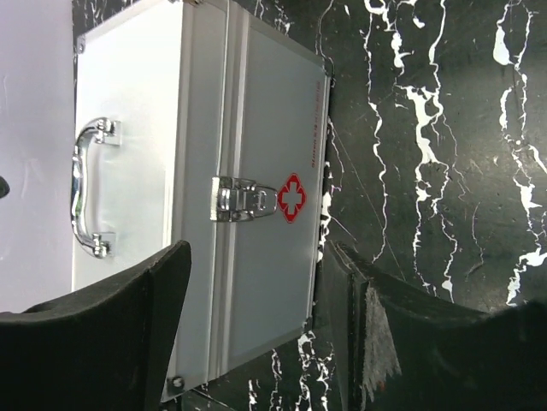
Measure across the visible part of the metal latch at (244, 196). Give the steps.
Physical size ≈ 2.8 cm
Edges: (243, 220), (245, 179)
Apparent size = sqrt((245 - 243)^2 + (220 - 179)^2) = 41 px
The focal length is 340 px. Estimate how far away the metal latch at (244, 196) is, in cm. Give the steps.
Depth = focal length * physical size / apparent size = 340 * 2.8 / 41 = 23.2 cm
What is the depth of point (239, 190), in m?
0.220
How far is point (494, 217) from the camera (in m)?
0.225
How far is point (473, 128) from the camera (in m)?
0.233
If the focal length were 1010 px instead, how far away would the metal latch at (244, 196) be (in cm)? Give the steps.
Depth = focal length * physical size / apparent size = 1010 * 2.8 / 41 = 69.0 cm
